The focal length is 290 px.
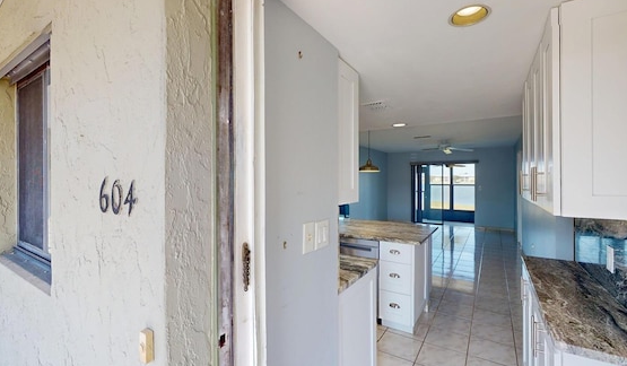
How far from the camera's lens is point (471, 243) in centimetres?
628

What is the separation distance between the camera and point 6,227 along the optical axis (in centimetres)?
175

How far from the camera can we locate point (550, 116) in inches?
44.5

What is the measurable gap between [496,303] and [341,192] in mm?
2869

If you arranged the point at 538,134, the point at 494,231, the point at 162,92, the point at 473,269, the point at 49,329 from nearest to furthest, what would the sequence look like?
the point at 162,92 → the point at 49,329 → the point at 538,134 → the point at 473,269 → the point at 494,231

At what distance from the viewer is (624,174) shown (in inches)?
37.2

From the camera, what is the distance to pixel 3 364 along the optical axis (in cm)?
153

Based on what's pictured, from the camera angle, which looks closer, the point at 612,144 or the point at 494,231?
the point at 612,144

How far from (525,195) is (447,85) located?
0.94 meters

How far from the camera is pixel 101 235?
34.8 inches

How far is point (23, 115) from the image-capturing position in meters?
1.70

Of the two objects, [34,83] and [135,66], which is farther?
[34,83]

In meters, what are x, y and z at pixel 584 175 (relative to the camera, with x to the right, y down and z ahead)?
(1.02, -0.03, 1.01)

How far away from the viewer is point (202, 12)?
2.53 feet

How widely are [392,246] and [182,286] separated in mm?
2310

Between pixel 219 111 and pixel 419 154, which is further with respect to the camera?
pixel 419 154

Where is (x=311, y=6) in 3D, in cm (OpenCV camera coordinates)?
(0, -70, 113)

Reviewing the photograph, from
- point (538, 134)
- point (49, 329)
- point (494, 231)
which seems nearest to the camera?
point (49, 329)

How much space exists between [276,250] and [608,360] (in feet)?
3.83

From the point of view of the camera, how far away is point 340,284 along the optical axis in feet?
5.09

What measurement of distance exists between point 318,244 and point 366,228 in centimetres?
198

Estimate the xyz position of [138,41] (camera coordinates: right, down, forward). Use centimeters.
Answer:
(-44, -36, 76)

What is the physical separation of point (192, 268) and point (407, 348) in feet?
7.78
